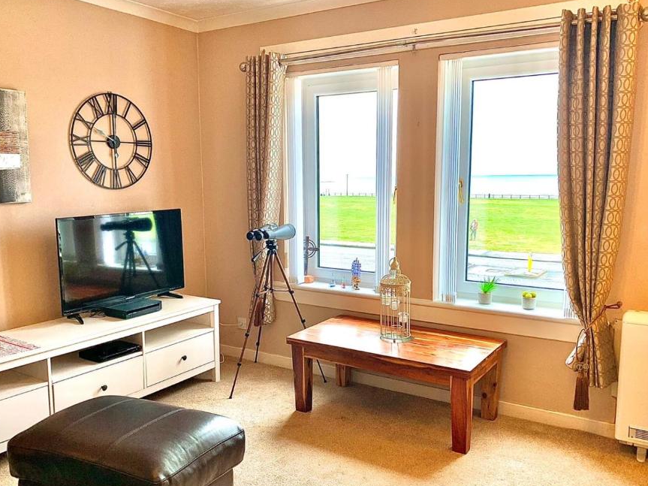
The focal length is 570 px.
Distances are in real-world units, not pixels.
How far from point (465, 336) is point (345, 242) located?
3.60 feet

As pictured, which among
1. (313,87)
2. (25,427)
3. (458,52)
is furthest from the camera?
(313,87)

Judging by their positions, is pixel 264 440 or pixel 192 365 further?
pixel 192 365

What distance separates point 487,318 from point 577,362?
57 centimetres

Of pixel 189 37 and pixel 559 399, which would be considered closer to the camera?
pixel 559 399

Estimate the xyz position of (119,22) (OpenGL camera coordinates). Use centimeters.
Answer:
(-135, 145, -378)

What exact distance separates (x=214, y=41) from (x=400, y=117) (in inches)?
65.0

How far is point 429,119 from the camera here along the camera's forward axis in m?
3.47

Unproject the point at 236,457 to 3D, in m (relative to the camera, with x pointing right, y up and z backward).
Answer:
(-0.35, -0.86, -2.27)

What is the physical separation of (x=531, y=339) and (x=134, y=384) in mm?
2344

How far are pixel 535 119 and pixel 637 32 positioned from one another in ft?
2.17

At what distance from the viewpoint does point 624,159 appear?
2815 mm

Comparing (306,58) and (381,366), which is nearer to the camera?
(381,366)

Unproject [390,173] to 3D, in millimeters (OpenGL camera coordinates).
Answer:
(426, 445, -3689)

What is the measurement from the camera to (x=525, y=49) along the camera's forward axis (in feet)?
10.3

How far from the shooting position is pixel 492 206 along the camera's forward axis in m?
3.44

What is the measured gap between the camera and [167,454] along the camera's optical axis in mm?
2022

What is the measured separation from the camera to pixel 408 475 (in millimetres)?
2692

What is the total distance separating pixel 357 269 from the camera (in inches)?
155

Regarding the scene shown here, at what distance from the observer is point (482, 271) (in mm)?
3528

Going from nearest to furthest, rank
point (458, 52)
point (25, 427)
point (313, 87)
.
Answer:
1. point (25, 427)
2. point (458, 52)
3. point (313, 87)

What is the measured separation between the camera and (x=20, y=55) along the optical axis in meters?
3.25

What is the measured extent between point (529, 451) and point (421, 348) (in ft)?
2.47
